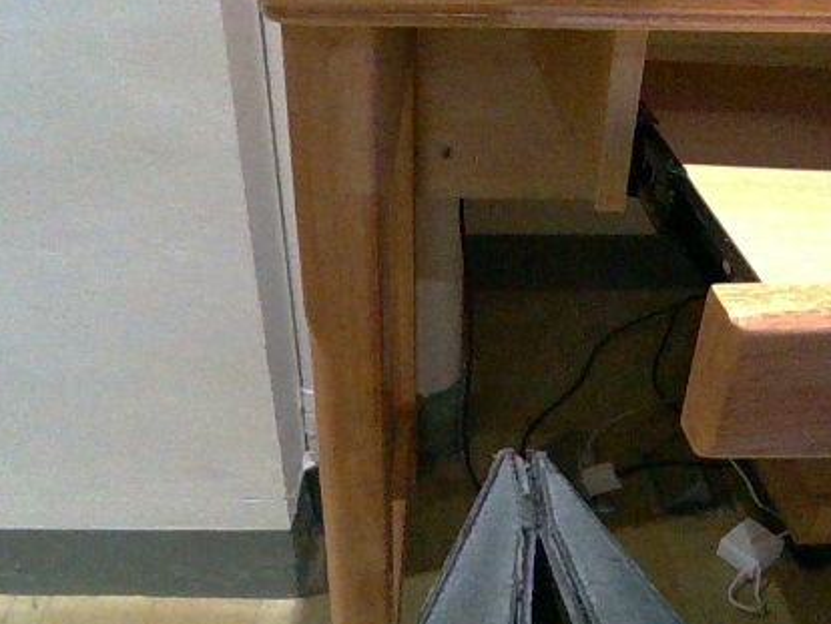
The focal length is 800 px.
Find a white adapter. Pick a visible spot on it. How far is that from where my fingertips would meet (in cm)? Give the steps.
Where the fingertips would meet: pixel (517, 481), depth ≈ 10.2 cm
White adapter: pixel (749, 546), depth ≈ 98.1 cm
Ahead = object depth - fingertip depth = 98.1 - 10.2 = 87.9 cm
Right of the fingertips ≈ 36.4 cm
Down from the fingertips ≈ 26.7 cm
Total distance = sqrt(ahead^2 + right^2 + down^2) = sqrt(87.9^2 + 36.4^2 + 26.7^2) = 98.8 cm
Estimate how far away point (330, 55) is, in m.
0.32
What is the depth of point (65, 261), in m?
0.69
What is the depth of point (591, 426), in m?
1.22
